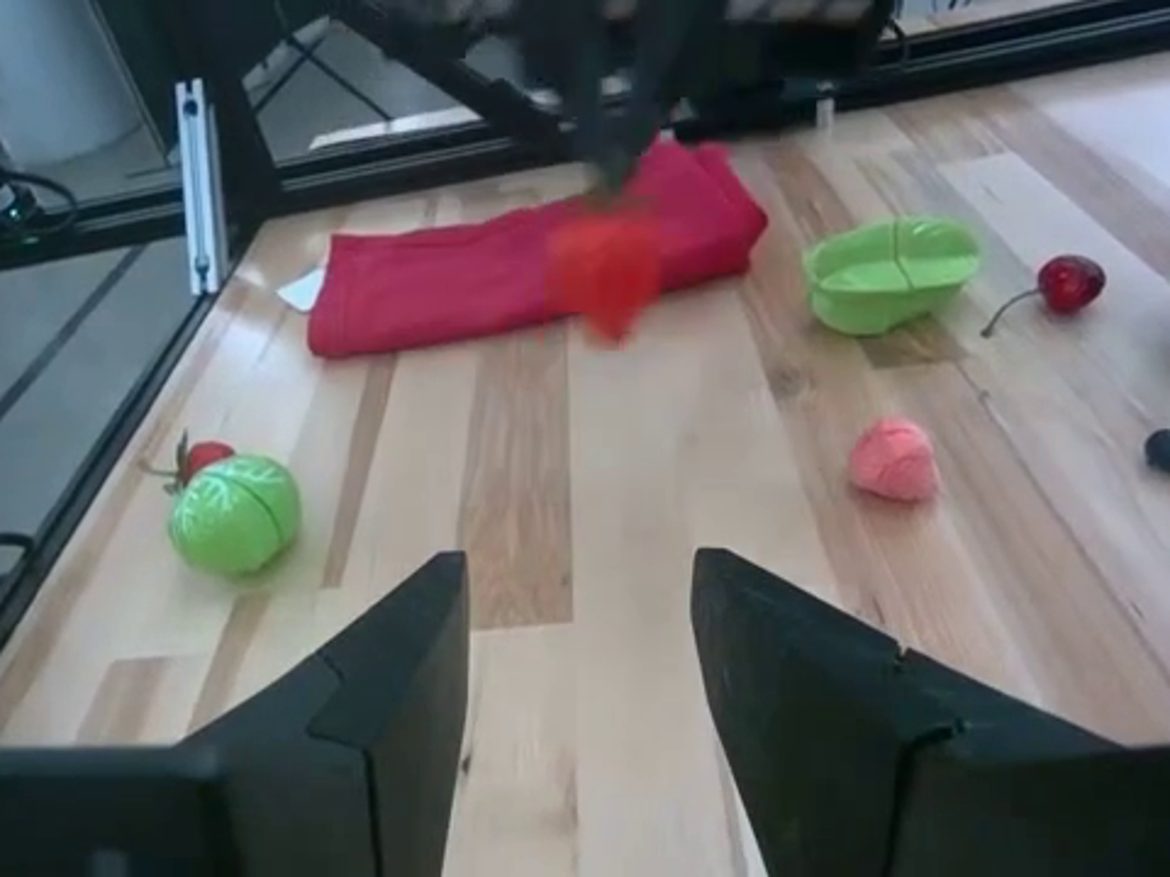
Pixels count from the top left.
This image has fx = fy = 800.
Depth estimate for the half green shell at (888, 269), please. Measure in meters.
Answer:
approx. 0.335 meters
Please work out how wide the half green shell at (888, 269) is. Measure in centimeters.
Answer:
approx. 4.5 centimeters
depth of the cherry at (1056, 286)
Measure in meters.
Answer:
approx. 0.333 meters
